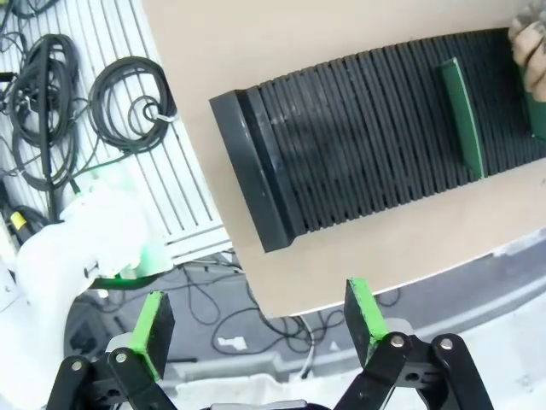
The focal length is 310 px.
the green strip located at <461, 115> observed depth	27 cm.
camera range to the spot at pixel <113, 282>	51 cm.
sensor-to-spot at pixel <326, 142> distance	32 cm.
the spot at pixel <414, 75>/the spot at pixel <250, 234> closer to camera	The spot at pixel <414, 75>.
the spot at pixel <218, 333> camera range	148 cm.
